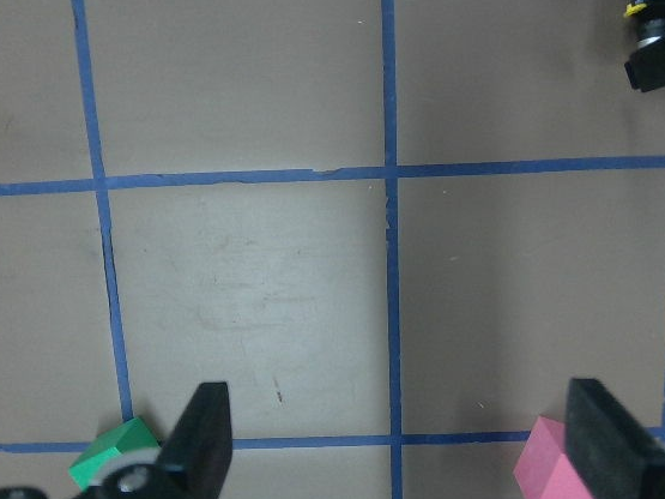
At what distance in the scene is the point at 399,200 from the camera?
1.513ft

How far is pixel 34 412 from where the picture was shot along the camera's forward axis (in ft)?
1.668

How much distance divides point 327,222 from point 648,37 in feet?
0.919

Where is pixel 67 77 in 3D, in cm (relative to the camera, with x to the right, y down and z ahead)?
(-21.5, -14.0, 45.9)

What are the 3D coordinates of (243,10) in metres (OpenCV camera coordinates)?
(-0.070, -0.190, 0.444)

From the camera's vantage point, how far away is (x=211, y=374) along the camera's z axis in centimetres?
49.5

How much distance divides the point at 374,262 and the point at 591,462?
0.352 m

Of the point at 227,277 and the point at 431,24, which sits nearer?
the point at 431,24

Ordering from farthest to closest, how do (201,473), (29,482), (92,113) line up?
1. (29,482)
2. (92,113)
3. (201,473)

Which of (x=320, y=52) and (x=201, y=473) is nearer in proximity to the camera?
(x=201, y=473)

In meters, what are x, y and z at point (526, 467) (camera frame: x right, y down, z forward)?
(0.172, 0.192, 0.482)

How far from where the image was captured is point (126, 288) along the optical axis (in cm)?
48.5

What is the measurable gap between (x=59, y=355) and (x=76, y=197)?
0.142m

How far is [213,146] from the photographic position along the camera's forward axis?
46.2 cm

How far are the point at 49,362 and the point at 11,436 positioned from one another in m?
0.082

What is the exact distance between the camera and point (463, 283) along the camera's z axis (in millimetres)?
469

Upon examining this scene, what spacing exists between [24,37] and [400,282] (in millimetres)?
366

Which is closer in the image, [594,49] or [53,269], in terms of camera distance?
[594,49]

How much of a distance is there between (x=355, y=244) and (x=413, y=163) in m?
0.083

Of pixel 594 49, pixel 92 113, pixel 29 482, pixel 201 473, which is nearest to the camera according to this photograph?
pixel 201 473

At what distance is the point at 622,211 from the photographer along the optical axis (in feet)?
1.484

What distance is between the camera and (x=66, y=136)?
18.38 inches

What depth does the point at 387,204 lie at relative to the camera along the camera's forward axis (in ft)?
1.517
